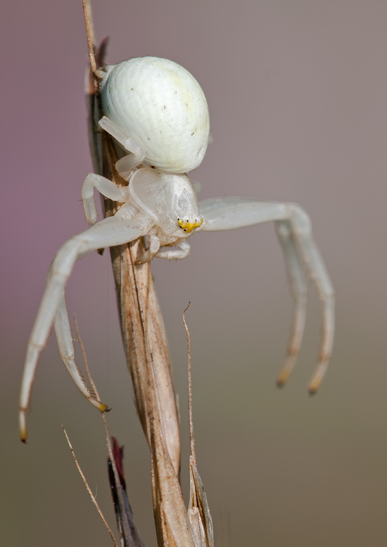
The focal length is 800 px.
The depth of the white crab spider @ (x=167, y=207) is 40 millimetres.
